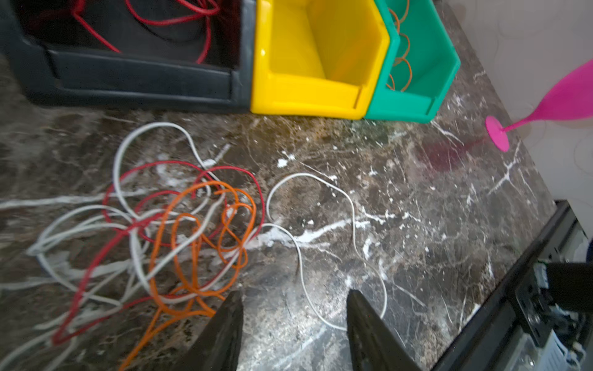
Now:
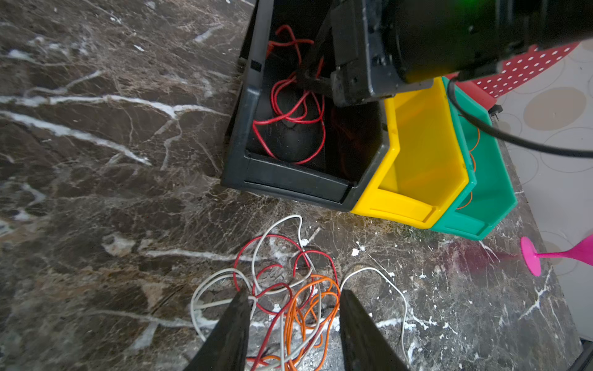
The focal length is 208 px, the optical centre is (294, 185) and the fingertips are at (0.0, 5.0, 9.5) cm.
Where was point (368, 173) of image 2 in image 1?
[244, 46]
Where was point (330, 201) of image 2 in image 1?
[215, 99]
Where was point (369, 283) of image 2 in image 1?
[305, 191]
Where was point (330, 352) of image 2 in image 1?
[264, 269]
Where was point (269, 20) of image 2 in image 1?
out of view
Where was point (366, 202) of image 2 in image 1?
[263, 92]
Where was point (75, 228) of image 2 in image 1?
out of view
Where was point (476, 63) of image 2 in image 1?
out of view
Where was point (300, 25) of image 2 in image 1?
out of view
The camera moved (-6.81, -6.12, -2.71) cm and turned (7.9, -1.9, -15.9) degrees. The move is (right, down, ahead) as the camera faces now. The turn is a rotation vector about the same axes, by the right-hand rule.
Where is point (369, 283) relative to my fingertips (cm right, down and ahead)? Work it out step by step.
Same point in image 1: (305, 191)
Lens distortion: small
With the camera's turn undone = (305, 191) rotated by (-7.9, 1.9, 15.9) degrees = (306, 223)
Shift in x = 306 - 369 = -63 px
Pixels from centre = 306 - 294 = 12 px
Depth = (focal length * move right - pixels from centre * move ahead) / shift = (208 * (-6.81) - 12 * (-2.71)) / (-63) = (-1416.48 - (-32.52)) / (-63) = -1383.96 / (-63) = 22.0 cm
Right of the camera: about 8.0 cm
Down from the camera: about 9.8 cm
From the fingertips = (right, down, depth) - fingertips = (8.0, 9.8, 22.0) - (0.0, 5.0, 9.5) = (8.0, 4.8, 12.5) cm
Between the fingers? no
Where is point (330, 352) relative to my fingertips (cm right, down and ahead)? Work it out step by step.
Same point in image 1: (264, 269)
Lens distortion: small
With the camera's turn undone = (264, 269) rotated by (-7.9, 1.9, 15.9) degrees = (242, 292)
Shift in x = 242 - 330 = -88 px
Pixels from centre = 242 - 294 = -52 px
Depth = (focal length * move right - pixels from centre * move ahead) / shift = (208 * (-6.81) - (-52) * (-2.71)) / (-88) = (-1416.48 - 140.92) / (-88) = -1557.4 / (-88) = 17.7 cm
Right of the camera: about 3.1 cm
Down from the camera: about 13.3 cm
From the fingertips = (right, down, depth) - fingertips = (3.1, 13.3, 17.7) - (0.0, 5.0, 9.5) = (3.1, 8.3, 8.2) cm
Between the fingers? no
